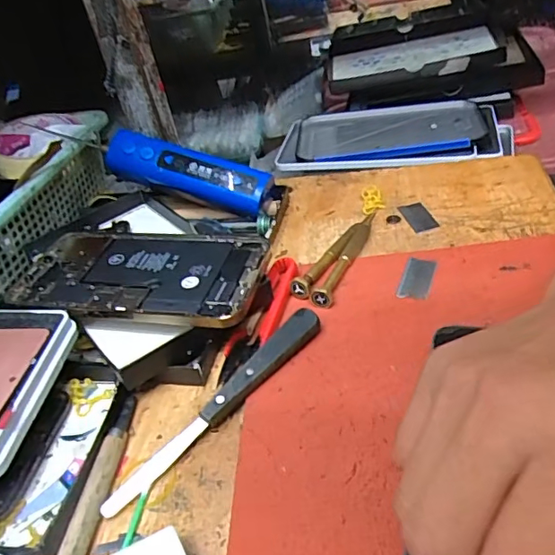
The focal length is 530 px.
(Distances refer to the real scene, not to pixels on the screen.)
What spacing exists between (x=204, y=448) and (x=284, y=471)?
0.05 metres

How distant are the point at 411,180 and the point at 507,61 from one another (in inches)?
7.62

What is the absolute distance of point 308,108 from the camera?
2.379 feet

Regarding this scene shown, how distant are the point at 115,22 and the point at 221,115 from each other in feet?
1.67

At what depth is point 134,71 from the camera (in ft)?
1.31

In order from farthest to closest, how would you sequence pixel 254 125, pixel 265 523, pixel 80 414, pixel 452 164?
pixel 254 125, pixel 452 164, pixel 80 414, pixel 265 523

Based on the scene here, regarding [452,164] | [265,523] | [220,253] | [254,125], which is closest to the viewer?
[265,523]

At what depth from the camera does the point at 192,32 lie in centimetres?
81.7

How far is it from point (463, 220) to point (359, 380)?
0.17 meters

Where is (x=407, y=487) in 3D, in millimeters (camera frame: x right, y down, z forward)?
(45, 72, 183)

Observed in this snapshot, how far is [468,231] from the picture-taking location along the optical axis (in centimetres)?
36.8

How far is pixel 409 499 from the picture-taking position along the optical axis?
17.7 cm

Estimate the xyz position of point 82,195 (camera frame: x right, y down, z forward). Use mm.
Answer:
(-170, -71, 460)

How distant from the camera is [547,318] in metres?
0.19

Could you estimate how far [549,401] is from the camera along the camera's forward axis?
0.15 metres

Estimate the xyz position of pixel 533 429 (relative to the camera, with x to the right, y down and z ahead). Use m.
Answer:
(0.072, 0.043, 0.150)

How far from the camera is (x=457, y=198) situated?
1.322ft

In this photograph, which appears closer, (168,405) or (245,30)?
(168,405)

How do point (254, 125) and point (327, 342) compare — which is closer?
point (327, 342)

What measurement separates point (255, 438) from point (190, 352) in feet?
0.22

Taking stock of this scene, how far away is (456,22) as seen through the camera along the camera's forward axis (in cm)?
58.0

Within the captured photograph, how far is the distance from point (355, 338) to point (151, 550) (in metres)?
0.15

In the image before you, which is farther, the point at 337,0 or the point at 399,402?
the point at 337,0
